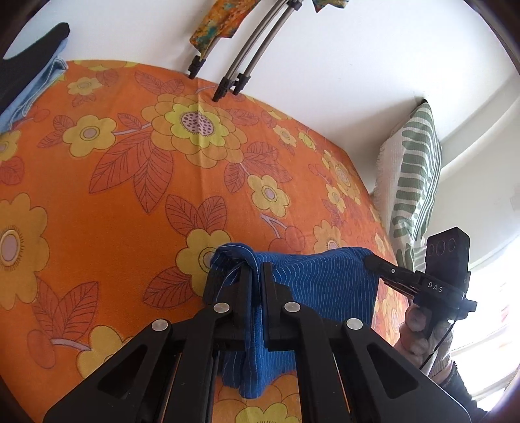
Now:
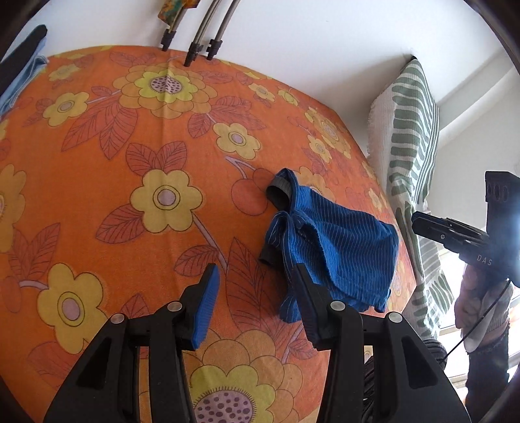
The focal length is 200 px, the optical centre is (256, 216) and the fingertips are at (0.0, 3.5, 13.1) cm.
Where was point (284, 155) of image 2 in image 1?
[308, 209]
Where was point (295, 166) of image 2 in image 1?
[318, 220]
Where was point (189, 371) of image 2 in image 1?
[235, 412]
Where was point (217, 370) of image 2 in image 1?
[257, 409]
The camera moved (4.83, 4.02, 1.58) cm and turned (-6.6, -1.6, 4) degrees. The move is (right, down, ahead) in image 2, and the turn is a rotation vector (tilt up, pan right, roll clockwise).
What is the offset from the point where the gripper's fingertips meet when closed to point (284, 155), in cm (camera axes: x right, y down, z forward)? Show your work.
Same point in image 1: (308, 209)
Lens distortion: small
Corrected for the turn = (308, 209) rotated by (6.6, 1.6, -4) degrees = (313, 182)
Disparity in x = 313 - 284 = 29 px
Pixels from centre = 313 - 256 = 57 px
Depth = (focal length * move right - pixels from centre * move ahead) / disparity = (200 * 4.83 - 57 * 1.58) / 29 = (966 - 90.06) / 29 = 875.94 / 29 = 30.2 cm
Right of the camera ~ 4.4 cm
Down from the camera ~ -9.6 cm
Offset = (right, down, depth) - fingertips = (4.4, -9.6, 30.2) - (0.0, 3.5, 13.1) = (4.4, -13.1, 17.1) cm
Would closing now pinch that exact spot? no
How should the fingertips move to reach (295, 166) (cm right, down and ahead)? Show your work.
Same point in image 1: (318, 220)
Lens distortion: small
Corrected for the turn = (318, 220) rotated by (6.6, 1.6, -4) degrees = (324, 192)
Disparity in x = 324 - 295 = 29 px
Pixels from centre = 324 - 256 = 68 px
Depth = (focal length * move right - pixels from centre * move ahead) / disparity = (200 * 4.83 - 68 * 1.58) / 29 = (966 - 107.44) / 29 = 858.56 / 29 = 29.6 cm
Right of the camera ~ 6.0 cm
Down from the camera ~ -7.6 cm
Offset = (right, down, depth) - fingertips = (6.0, -7.6, 29.6) - (0.0, 3.5, 13.1) = (6.0, -11.1, 16.5) cm
Would closing now pinch that exact spot? no
